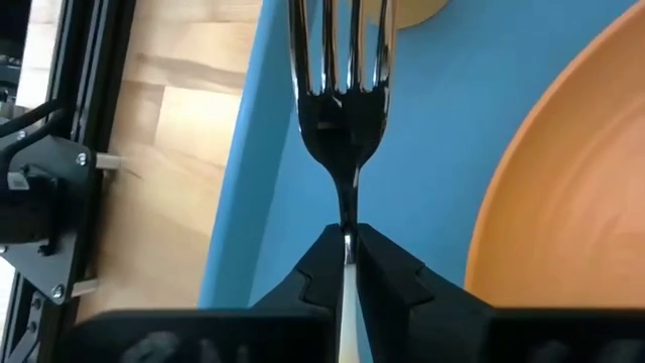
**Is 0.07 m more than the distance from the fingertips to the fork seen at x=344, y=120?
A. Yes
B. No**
A.

